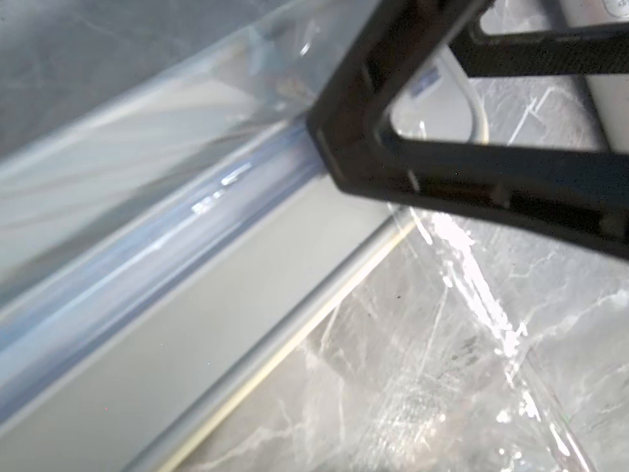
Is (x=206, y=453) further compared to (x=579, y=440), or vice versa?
(x=579, y=440)

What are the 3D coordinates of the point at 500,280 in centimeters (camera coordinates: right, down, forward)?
(7.8, 1.7, 17.2)

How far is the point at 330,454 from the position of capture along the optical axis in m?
0.137

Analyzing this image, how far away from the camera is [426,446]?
14.7 cm

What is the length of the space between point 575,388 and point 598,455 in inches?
1.15

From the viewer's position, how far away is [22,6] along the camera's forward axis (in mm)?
138

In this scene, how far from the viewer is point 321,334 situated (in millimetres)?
144

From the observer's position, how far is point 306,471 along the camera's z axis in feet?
0.440

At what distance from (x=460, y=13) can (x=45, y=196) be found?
0.113 meters

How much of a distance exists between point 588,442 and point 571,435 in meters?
0.012

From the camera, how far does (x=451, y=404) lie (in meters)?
0.153

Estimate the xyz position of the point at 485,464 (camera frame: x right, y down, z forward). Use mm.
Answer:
(64, 80, 152)

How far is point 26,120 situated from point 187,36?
0.052 m

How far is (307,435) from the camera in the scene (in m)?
0.136

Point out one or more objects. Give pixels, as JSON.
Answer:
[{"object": "film", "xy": [475, 345]}, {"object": "long cream dispenser box", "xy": [145, 307]}]

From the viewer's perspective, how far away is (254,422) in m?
0.132
